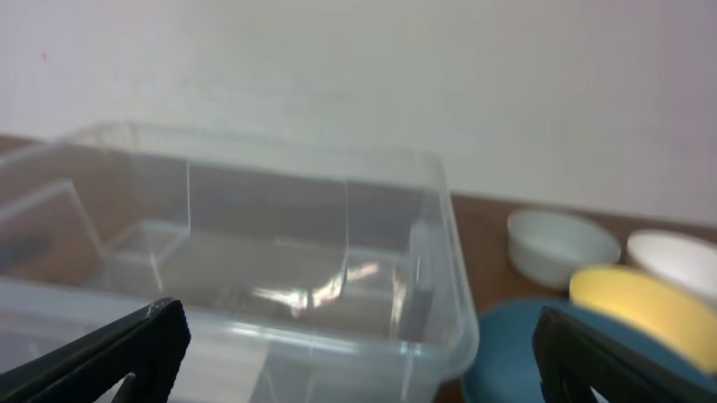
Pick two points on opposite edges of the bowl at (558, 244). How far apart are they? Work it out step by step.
True size ≈ 12.6 cm
Opposite edges: (509, 243), (616, 259)
Apparent size = √((616 - 509)² + (259 - 243)²) = 108 px
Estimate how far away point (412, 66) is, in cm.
54.3
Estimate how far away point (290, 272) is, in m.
0.414
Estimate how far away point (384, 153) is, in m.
0.393
